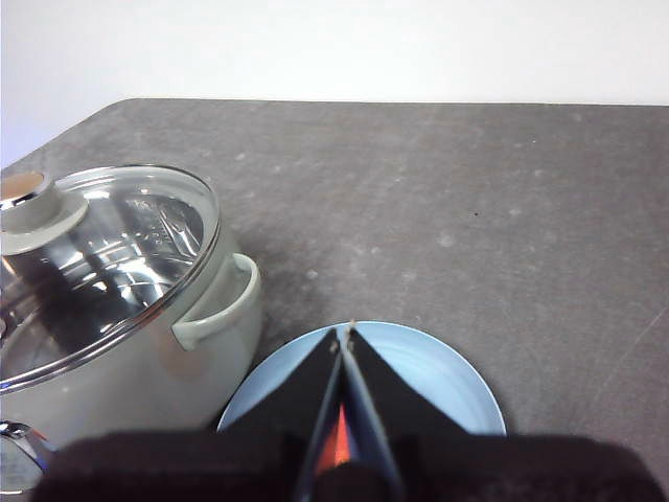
- the blue plate at (439, 378) depth (from camera): 367 mm
- the spot at pixel (486, 329) observed depth: 405 mm
- viewer distance to the lid at (115, 260): 445 mm
- deeper of the spot at pixel (127, 17) and the spot at pixel (413, 377): the spot at pixel (127, 17)
- sensor-to-spot at pixel (574, 333) distance: 388 mm
- shallower of the spot at pixel (237, 379) and the spot at pixel (255, 192): the spot at pixel (237, 379)
